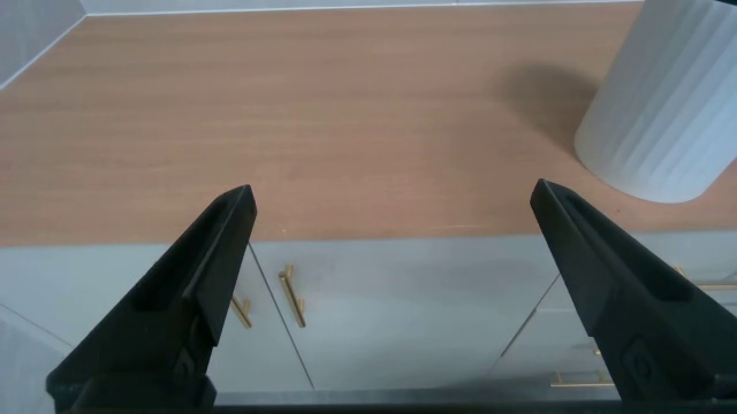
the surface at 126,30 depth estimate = 727 millimeters.
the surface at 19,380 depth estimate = 616 millimeters.
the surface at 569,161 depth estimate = 478 millimeters.
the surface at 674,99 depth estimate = 350 millimeters.
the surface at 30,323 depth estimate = 604 millimeters.
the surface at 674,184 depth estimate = 401 millimeters.
